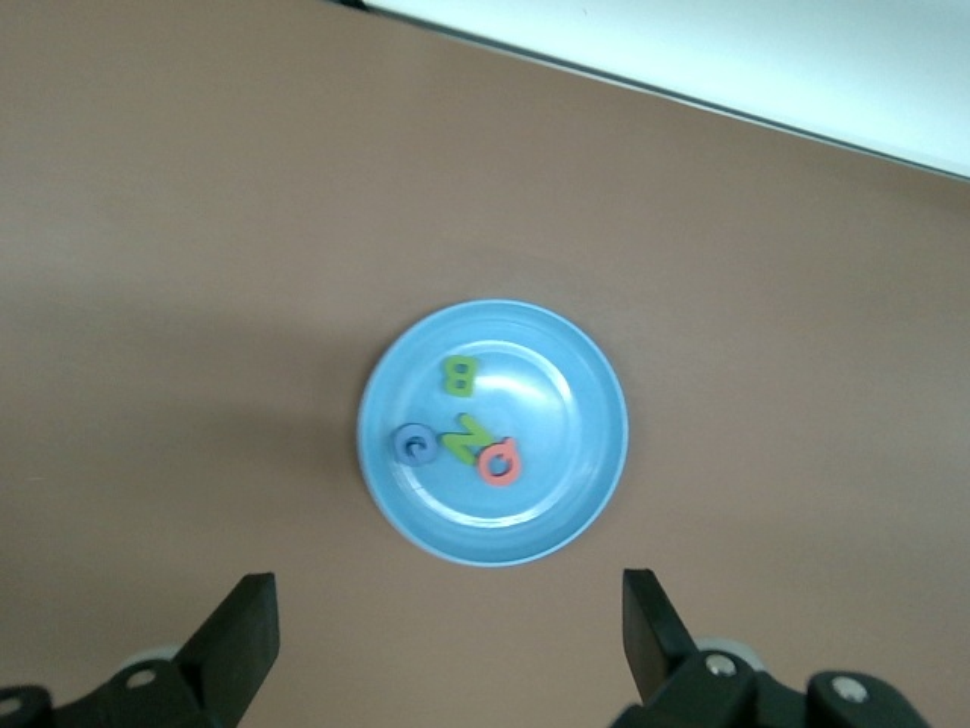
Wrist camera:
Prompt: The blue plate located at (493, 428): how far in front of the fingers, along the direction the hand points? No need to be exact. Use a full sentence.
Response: Ignoring sideways offset, the blue plate located at (493, 428) is ahead of the fingertips along the approach axis by 29 cm.

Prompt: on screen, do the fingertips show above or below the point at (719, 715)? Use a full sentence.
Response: The fingertips appear above the point at (719, 715) in the camera image.

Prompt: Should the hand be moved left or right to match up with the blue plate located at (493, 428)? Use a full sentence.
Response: To center on the blue plate located at (493, 428), the arm must translate right.

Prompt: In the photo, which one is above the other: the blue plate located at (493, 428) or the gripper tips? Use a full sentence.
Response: The blue plate located at (493, 428) appears above the gripper tips in the photo.

